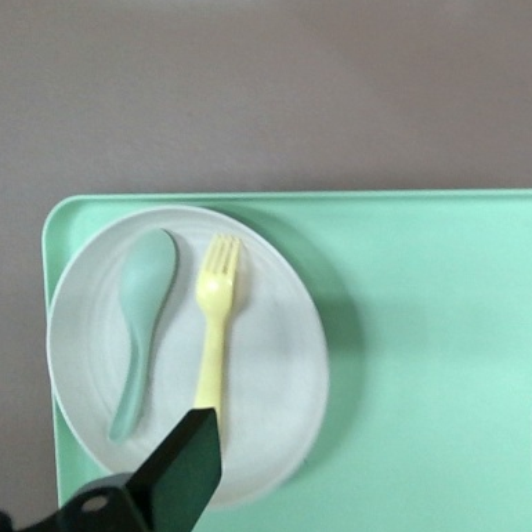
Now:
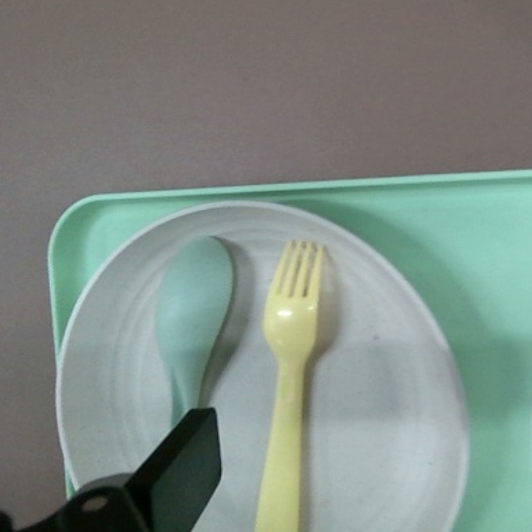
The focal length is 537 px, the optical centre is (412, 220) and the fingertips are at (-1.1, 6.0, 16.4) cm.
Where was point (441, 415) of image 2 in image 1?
[314, 358]
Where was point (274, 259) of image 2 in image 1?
[205, 246]
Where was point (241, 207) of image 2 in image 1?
[182, 210]
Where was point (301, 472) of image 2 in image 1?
[221, 397]
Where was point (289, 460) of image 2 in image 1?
[213, 389]
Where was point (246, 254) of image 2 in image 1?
[186, 242]
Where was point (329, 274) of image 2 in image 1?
[243, 258]
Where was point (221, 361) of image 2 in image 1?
[167, 318]
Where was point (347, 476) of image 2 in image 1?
[253, 400]
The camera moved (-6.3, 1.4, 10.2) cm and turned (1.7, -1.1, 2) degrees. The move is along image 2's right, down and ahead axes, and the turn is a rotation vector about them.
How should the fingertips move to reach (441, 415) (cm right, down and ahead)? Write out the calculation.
In image 1: (314, 358)
Lens distortion: small
With the camera's turn undone = (314, 358) rotated by (-1.7, 1.1, -2) degrees = (329, 378)
Disparity in x = 329 - 441 = -112 px
Pixels from centre = 329 - 412 = -83 px
Depth = (focal length × move right - pixels from centre × move ahead) / disparity = (537 × (-6.3) - (-83) × 10.2) / (-112) = (-3383.1 - (-846.6)) / (-112) = -2536.5 / (-112) = 22.6 cm
Right of the camera = (x - centre x) × depth / focal length = (441 - 412) × 22.6 / 537 = 1.2 cm
Down from the camera = (y - centre y) × depth / focal length = (415 - 220) × 22.6 / 537 = 8.2 cm
Offset = (right, down, depth) - fingertips = (1.2, 8.2, 22.6) - (-1.1, 6.0, 16.4) = (2.3, 2.2, 6.2) cm
Would closing now pinch that exact spot? no
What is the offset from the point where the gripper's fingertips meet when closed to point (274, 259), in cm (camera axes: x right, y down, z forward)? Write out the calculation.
In image 1: (205, 246)
Lens distortion: small
With the camera's turn undone = (205, 246) rotated by (-1.7, 1.1, -2) degrees = (218, 269)
Disparity in x = 218 - 274 = -56 px
Pixels from centre = 218 - 412 = -194 px
Depth = (focal length × move right - pixels from centre × move ahead) / disparity = (537 × (-6.3) - (-194) × 10.2) / (-56) = (-3383.1 - (-1978.8)) / (-56) = -1404.3 / (-56) = 25.1 cm
Right of the camera = (x - centre x) × depth / focal length = (274 - 412) × 25.1 / 537 = -6.5 cm
Down from the camera = (y - centre y) × depth / focal length = (259 - 220) × 25.1 / 537 = 1.8 cm
Offset = (right, down, depth) - fingertips = (-6.5, 1.8, 25.1) - (-1.1, 6.0, 16.4) = (-5.4, -4.2, 8.7) cm
Would closing now pinch that exact spot? no
